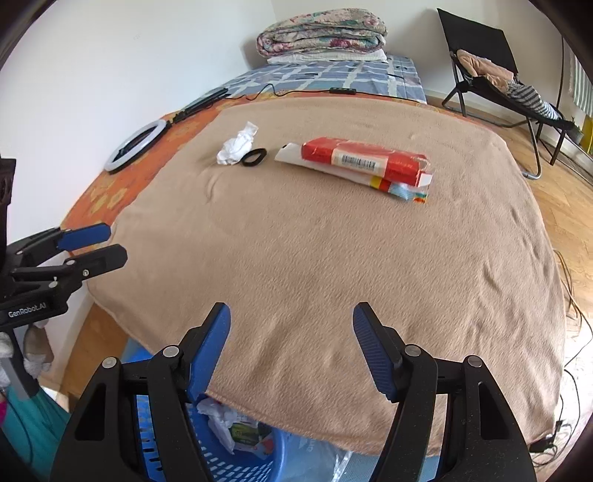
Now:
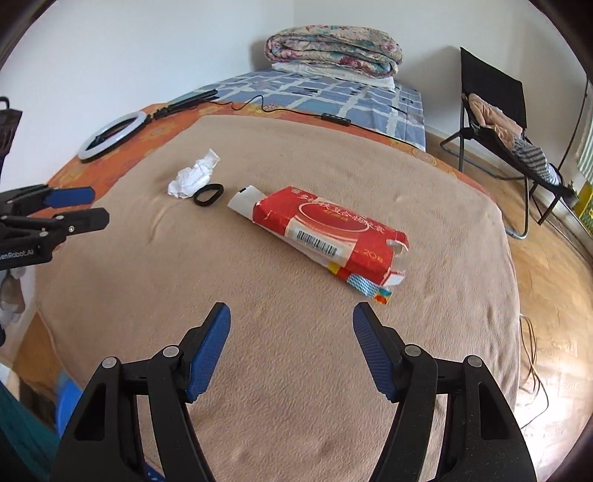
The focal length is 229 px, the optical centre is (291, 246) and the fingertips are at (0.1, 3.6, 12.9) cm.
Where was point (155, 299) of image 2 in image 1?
[225, 238]
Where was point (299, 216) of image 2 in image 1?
[339, 148]
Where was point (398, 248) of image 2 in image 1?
[422, 163]
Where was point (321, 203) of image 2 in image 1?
[353, 142]
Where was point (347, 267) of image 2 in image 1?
[386, 176]
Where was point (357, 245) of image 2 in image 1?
[389, 159]
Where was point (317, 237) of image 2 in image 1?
[358, 157]
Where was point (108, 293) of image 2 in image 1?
[175, 249]
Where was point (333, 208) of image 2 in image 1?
[362, 144]
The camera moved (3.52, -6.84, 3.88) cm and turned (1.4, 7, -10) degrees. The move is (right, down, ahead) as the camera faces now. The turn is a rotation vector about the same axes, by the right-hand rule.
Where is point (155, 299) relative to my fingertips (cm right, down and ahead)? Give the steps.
In image 1: (225, 238)
Lens distortion: too large to triangulate
Depth by eye ~ 18.7 cm
Right of the camera ~ -13.1 cm
Down from the camera ~ 5.0 cm
Offset = (right, down, depth) - fingertips = (-13.1, 5.0, 18.7) - (0.1, 3.6, 12.9) = (-13.2, 1.4, 5.8) cm
If I closed now, would that point be between the fingertips? no
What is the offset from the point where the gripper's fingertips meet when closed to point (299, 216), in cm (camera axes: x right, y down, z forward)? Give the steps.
In image 1: (339, 148)
Lens distortion: too large to triangulate
Depth by eye ~ 20.3 cm
Right of the camera = (x - centre x) * depth / focal length = (299 - 291) * 20.3 / 229 = 0.7 cm
Down from the camera = (y - centre y) * depth / focal length = (216 - 246) * 20.3 / 229 = -2.7 cm
Offset = (right, down, depth) - fingertips = (0.7, -2.7, 20.3) - (0.1, 3.6, 12.9) = (0.6, -6.3, 7.4) cm
If I closed now, would that point be between the fingertips? no
